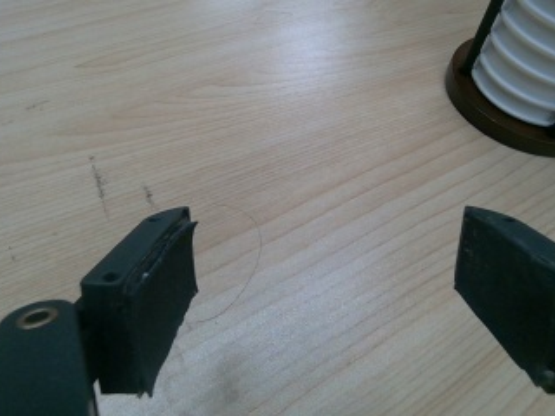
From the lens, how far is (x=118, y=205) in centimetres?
18.7

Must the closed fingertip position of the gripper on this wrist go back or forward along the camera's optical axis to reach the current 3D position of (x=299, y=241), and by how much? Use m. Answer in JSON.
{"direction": "forward", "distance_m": 0.065}

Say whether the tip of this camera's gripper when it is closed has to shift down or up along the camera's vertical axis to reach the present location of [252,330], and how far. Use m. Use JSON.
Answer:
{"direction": "down", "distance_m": 0.043}

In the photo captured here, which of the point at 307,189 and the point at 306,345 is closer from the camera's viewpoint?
the point at 306,345

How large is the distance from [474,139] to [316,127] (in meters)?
0.09

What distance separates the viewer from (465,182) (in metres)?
0.20

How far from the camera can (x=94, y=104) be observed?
0.738 ft

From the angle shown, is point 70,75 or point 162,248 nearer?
point 162,248

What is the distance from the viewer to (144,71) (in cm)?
24.3

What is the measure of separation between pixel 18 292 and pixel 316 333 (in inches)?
5.00

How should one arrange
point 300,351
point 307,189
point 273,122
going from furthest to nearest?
1. point 273,122
2. point 307,189
3. point 300,351

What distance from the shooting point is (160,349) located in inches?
3.02

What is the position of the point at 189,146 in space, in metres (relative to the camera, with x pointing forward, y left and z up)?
(0.209, 0.048, 0.034)

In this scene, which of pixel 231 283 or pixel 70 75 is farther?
pixel 70 75

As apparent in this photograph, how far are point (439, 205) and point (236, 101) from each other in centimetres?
13.2

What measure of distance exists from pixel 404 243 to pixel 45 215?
0.567 feet

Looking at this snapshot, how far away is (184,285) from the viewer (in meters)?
0.09

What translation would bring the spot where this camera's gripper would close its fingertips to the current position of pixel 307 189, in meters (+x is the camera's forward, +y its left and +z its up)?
(0.081, -0.003, 0.017)

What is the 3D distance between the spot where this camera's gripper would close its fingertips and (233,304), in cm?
6.6

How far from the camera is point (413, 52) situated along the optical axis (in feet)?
0.87

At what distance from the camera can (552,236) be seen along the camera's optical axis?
0.603 ft

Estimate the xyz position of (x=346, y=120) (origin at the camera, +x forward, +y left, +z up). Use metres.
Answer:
(0.224, -0.041, 0.052)

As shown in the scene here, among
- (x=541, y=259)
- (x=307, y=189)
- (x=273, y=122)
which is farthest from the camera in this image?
(x=273, y=122)

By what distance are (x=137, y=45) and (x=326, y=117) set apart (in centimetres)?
14.1

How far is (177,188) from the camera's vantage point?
193 mm

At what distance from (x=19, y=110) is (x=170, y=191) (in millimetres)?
112

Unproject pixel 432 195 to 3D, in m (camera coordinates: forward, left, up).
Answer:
(0.196, -0.082, 0.007)
